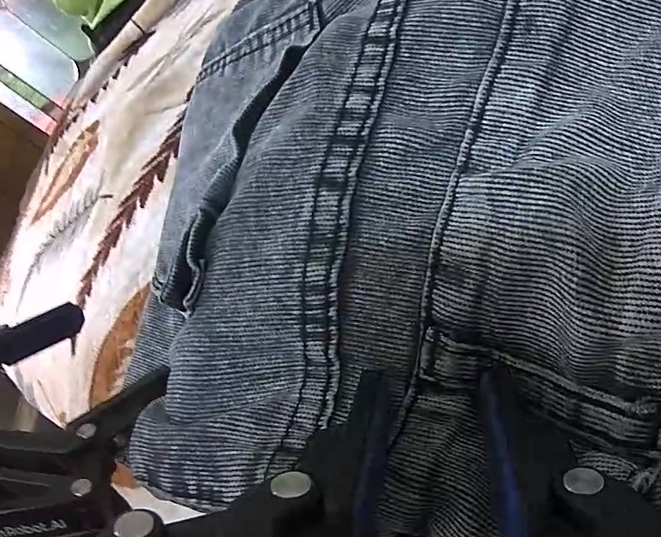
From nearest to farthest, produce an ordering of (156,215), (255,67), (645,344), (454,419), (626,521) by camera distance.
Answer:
(626,521) → (645,344) → (454,419) → (255,67) → (156,215)

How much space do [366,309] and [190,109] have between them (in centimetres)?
15.9

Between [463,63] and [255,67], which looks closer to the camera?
[463,63]

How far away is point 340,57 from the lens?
0.501 ft

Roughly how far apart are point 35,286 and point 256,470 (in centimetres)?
44.7

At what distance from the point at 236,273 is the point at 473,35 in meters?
0.10

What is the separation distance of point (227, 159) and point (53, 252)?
37.4 centimetres

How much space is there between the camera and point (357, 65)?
0.15 m

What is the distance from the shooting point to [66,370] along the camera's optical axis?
1.162ft

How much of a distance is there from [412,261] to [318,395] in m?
0.04

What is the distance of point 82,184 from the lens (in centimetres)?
49.2

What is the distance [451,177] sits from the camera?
124 mm

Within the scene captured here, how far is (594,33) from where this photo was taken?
4.47 inches

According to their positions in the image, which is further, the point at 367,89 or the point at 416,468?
the point at 367,89

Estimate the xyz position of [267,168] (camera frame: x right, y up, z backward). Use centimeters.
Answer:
(-2.0, 3.0, -15.7)

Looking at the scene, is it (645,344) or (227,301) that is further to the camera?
(227,301)

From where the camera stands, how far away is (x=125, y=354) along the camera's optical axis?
0.29 m

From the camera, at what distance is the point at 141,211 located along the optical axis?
0.35 m

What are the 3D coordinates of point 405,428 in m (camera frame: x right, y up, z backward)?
(0.017, -0.038, -0.118)

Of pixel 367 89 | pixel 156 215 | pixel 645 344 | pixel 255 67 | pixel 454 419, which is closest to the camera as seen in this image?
pixel 645 344

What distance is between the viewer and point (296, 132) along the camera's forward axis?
0.15 m

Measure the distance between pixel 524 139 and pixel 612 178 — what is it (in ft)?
0.08

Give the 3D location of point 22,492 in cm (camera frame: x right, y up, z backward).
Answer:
(-10.3, -7.1, -13.8)
